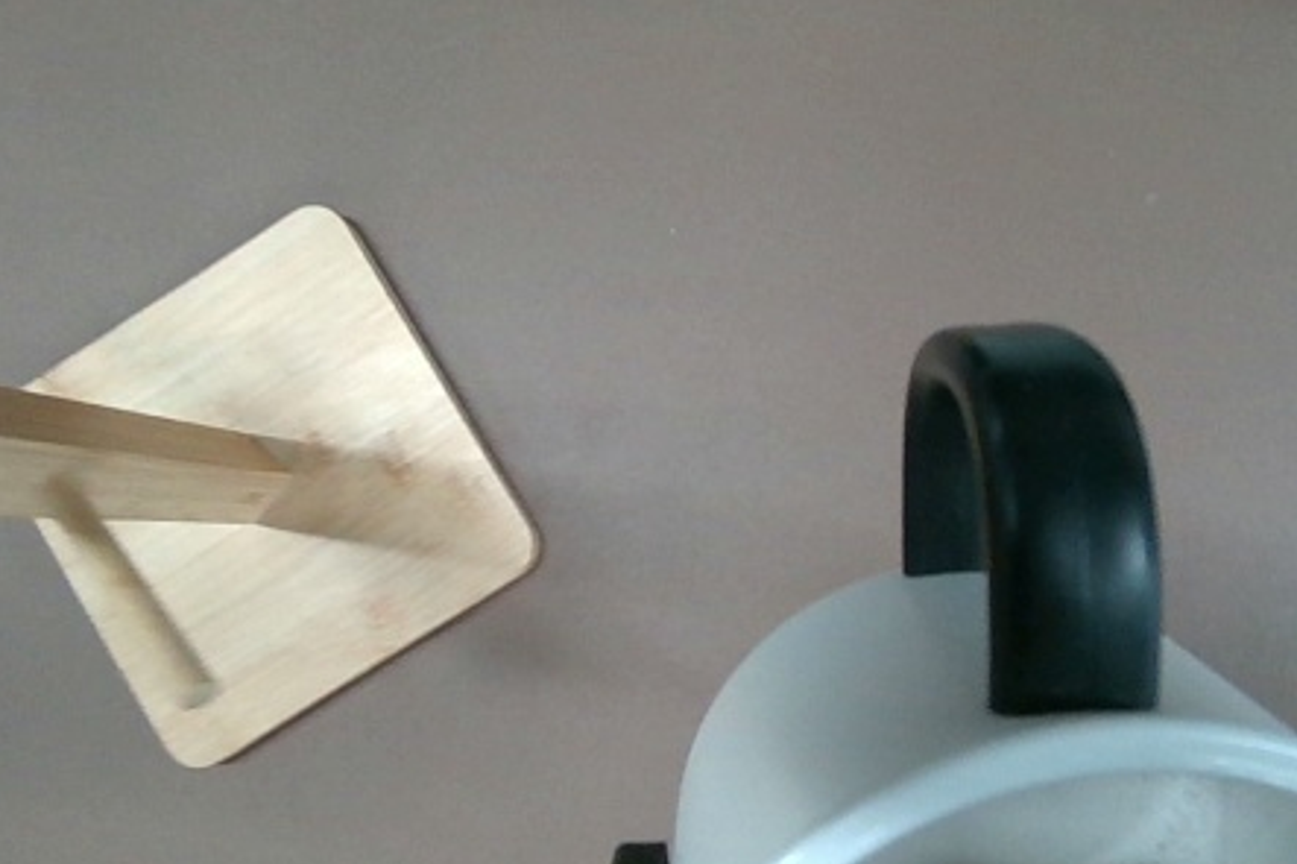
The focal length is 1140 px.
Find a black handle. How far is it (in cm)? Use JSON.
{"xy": [1026, 487], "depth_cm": 10.6}
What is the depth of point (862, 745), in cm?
11.1
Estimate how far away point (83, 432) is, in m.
0.30
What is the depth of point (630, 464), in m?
0.42
